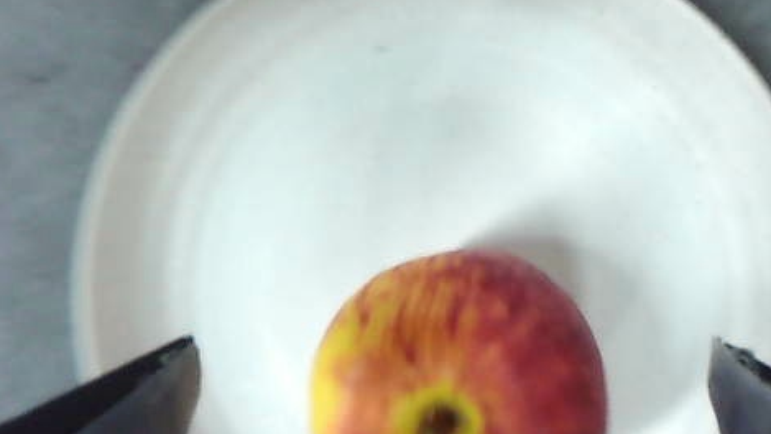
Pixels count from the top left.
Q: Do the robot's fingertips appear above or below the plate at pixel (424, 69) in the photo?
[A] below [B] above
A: [A] below
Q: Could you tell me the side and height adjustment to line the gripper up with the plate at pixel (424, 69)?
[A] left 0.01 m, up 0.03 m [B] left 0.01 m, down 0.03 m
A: [A] left 0.01 m, up 0.03 m
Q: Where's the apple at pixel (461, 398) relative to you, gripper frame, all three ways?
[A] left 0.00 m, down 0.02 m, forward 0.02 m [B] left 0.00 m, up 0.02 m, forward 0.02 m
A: [A] left 0.00 m, down 0.02 m, forward 0.02 m
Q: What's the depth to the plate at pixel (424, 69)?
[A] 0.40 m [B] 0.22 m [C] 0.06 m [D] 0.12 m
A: [B] 0.22 m
